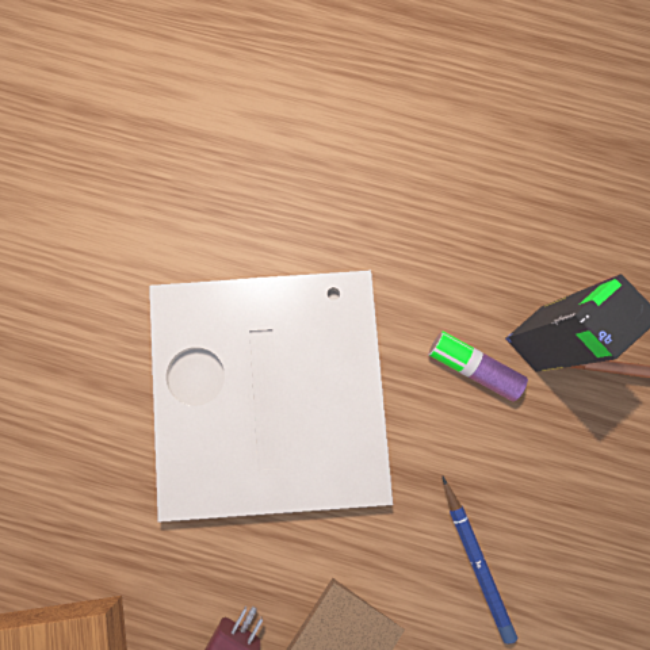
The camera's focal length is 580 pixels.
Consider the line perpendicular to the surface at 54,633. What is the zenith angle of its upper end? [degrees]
0

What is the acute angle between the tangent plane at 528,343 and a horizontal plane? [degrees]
90

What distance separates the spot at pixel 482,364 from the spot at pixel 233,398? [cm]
18.2

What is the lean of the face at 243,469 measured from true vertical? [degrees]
90

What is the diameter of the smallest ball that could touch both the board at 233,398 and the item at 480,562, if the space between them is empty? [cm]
3.9

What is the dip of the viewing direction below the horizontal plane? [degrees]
81

